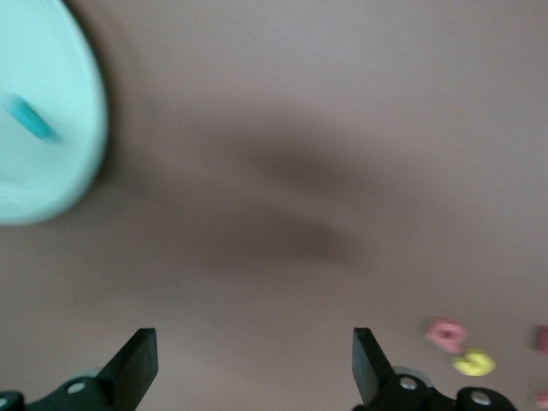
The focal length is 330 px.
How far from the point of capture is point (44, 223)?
290mm

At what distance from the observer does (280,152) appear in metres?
0.254

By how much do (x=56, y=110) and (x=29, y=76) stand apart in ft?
0.091

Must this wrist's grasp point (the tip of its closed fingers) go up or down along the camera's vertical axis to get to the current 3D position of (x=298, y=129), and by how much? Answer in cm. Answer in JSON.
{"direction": "up", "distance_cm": 12.1}

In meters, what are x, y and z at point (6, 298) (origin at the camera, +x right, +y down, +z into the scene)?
(-0.266, 0.088, 0.324)

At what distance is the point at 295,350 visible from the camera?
324 mm

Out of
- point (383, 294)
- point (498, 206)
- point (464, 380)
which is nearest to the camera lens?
point (498, 206)

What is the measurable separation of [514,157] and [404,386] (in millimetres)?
217

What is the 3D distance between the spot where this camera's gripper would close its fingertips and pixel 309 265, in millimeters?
130

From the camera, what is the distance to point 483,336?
30.2 cm

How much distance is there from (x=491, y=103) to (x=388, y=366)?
0.674ft

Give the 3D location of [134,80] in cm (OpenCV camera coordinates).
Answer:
(-10.4, -9.4, 24.1)

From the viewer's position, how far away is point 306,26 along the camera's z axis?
222 mm

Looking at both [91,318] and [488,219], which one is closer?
[488,219]

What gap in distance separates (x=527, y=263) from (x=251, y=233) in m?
0.231

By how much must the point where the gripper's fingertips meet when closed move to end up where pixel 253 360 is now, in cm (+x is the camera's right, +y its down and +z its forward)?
(-1.4, 9.1, 16.8)

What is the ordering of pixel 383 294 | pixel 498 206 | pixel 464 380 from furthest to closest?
1. pixel 464 380
2. pixel 383 294
3. pixel 498 206

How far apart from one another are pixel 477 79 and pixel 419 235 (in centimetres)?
12.2

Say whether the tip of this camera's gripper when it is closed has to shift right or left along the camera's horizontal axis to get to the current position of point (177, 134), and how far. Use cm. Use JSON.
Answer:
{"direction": "left", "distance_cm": 6.6}

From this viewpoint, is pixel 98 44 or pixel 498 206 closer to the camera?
pixel 98 44

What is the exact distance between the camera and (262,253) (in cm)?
28.7

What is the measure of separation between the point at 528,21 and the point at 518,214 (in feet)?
0.445

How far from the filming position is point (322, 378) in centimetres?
33.5

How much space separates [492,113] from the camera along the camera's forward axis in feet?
0.764

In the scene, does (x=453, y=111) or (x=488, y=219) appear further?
(x=488, y=219)

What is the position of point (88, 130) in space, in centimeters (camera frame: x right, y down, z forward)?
(-13.9, -5.8, 24.3)

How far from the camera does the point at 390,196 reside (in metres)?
0.260
